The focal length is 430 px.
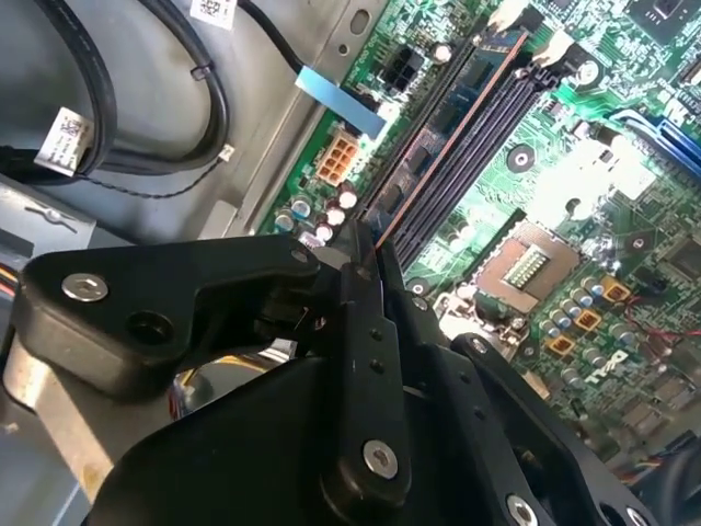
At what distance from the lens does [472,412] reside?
0.261ft

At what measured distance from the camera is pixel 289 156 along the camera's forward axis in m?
0.19

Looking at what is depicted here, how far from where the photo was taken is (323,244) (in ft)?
0.63

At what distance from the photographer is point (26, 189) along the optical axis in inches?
5.54

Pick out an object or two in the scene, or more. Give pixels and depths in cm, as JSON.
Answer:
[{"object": "white latches", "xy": [553, 45], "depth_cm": 14.8}, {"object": "white connector", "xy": [334, 164], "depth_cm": 17.2}, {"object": "metal case wall", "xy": [264, 164], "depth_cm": 19.4}, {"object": "ram", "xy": [449, 115], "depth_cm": 16.9}]

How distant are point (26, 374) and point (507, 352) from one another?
0.677 ft

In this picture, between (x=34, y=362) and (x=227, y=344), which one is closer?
(x=34, y=362)

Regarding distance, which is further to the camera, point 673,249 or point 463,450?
point 673,249

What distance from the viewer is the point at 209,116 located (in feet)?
0.61

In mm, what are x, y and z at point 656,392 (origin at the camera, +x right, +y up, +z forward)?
(176, -75, 246)

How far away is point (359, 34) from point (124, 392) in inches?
6.12

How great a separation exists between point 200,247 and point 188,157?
0.11 m

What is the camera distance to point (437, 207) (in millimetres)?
187

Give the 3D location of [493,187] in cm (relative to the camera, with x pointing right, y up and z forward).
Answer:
(6.3, 3.3, 19.0)

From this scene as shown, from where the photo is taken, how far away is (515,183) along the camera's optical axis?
0.19 metres

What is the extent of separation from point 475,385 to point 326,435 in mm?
37

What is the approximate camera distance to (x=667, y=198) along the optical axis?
0.636 ft

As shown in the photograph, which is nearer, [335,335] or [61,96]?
[335,335]
